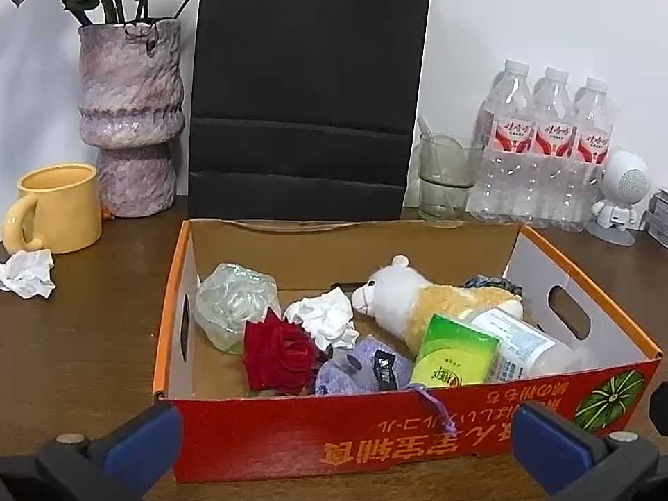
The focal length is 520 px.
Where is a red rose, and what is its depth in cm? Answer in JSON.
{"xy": [279, 352], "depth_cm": 33.3}
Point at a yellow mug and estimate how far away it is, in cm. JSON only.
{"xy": [55, 214], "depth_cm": 48.5}
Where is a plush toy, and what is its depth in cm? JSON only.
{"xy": [398, 295], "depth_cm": 40.8}
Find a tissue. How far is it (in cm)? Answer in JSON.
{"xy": [24, 273], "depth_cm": 43.8}
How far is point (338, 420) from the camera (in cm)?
27.0
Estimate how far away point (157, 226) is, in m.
0.59
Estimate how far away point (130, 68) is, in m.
0.51
